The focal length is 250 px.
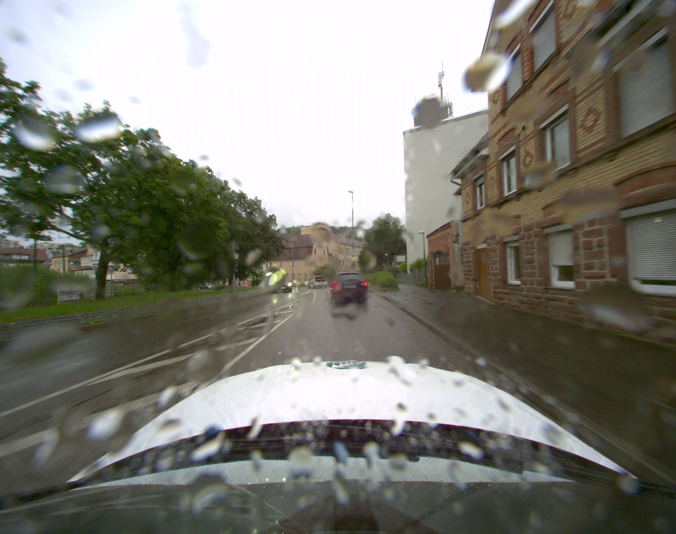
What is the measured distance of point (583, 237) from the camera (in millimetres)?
5641

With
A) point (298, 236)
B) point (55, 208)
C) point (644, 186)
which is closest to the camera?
point (644, 186)

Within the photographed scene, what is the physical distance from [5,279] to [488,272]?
26.9 m

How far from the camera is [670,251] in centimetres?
419

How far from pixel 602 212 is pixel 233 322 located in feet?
30.5

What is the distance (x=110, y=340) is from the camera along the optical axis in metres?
5.80

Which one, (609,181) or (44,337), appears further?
(44,337)

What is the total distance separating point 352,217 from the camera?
29.0 meters

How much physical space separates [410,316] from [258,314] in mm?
5309

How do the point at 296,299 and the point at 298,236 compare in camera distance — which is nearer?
the point at 296,299

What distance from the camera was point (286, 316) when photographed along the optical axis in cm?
833

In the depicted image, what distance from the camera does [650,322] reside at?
4.40m

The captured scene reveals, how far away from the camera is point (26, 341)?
5807 millimetres

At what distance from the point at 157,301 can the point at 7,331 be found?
447cm

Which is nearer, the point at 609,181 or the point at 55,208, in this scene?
the point at 609,181

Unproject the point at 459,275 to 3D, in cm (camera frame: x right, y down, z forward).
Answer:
(603, 53, 1310)

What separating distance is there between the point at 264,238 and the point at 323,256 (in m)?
29.5

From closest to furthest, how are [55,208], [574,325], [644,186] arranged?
[644,186] → [574,325] → [55,208]

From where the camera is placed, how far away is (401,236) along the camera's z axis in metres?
61.9

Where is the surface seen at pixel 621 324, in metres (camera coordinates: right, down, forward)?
(5.41, 1.13, 4.90)

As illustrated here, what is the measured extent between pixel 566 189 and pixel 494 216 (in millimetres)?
3110

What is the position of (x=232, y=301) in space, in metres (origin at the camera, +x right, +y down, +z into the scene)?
(-6.38, 2.05, 14.64)

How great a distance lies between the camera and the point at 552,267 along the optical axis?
6833mm
